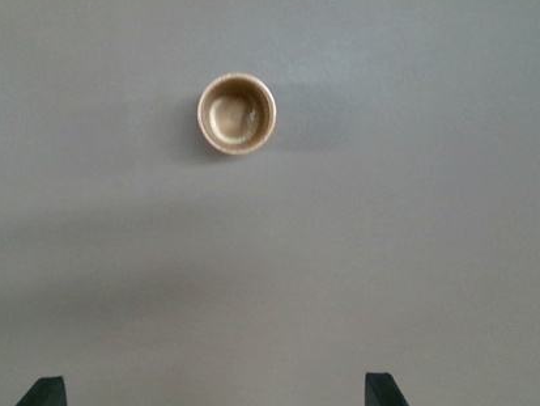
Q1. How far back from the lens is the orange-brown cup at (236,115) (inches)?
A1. Depth: 24.8 inches.

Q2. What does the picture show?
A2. A small, round, brownish-gold cup-like container sits open side up on a plain grey surface, with two dark gripper tips at the bottom edge.

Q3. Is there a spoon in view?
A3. No, there's no spoon.

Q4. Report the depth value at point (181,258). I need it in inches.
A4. Somewhere near 26.1 inches.

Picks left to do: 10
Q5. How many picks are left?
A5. There are 10 picks left.

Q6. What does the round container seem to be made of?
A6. Possibly metal or glazed ceramic

